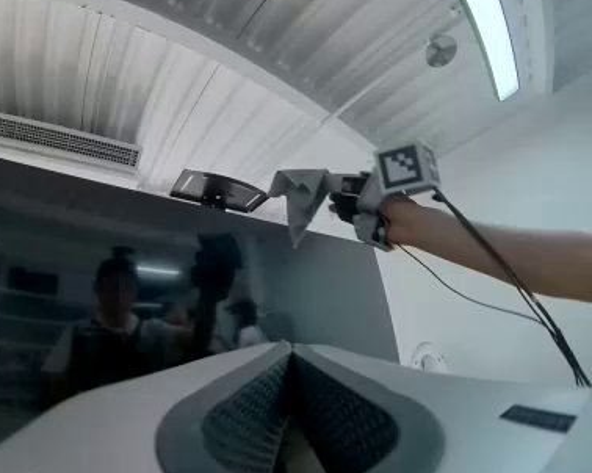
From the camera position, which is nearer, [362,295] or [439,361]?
[362,295]

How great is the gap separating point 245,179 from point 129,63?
5.573 feet

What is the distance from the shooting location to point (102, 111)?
1.40 metres

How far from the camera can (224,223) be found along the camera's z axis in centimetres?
61.8

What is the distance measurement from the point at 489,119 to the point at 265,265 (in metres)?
3.06

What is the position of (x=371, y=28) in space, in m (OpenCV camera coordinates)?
(0.515, -1.371, 1.204)

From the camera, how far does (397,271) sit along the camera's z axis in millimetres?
2784

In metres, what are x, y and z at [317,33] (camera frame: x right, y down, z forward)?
(0.144, -1.311, 1.224)

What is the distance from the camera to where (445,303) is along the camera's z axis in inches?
90.88

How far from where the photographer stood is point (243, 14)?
3.425 feet

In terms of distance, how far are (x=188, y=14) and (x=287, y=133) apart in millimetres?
1292

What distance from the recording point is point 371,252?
1090mm

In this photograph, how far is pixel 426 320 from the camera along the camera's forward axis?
2.42 m

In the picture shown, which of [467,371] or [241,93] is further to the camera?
[467,371]

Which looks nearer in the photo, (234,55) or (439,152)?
(234,55)

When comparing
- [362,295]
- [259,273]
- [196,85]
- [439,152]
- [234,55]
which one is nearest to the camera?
[259,273]

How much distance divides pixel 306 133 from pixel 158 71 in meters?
1.36

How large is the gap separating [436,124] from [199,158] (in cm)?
251.5

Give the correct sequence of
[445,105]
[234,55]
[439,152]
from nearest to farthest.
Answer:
[234,55]
[445,105]
[439,152]

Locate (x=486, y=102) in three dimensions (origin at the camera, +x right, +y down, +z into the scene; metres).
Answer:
(1.986, -1.361, 1.844)

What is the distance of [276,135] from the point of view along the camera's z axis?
209.6cm

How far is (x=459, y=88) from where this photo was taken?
169.4cm

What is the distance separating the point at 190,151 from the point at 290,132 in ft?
3.24
